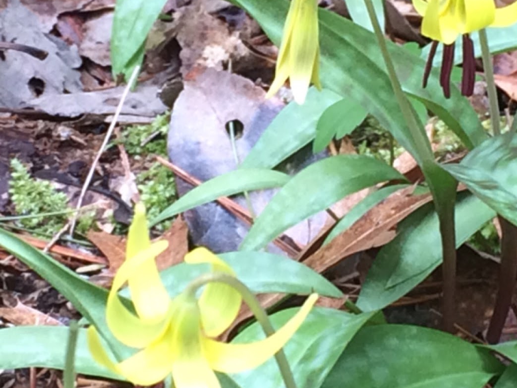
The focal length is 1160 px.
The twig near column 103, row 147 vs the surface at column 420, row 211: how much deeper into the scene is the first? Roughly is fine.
105 millimeters
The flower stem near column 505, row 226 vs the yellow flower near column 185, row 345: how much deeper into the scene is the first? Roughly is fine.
117 millimeters
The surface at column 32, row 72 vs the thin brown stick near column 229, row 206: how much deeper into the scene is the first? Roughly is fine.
94 millimeters
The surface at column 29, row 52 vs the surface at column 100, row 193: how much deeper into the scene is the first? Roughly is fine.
78 millimeters
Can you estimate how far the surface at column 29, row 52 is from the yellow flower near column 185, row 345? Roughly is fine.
339 millimeters
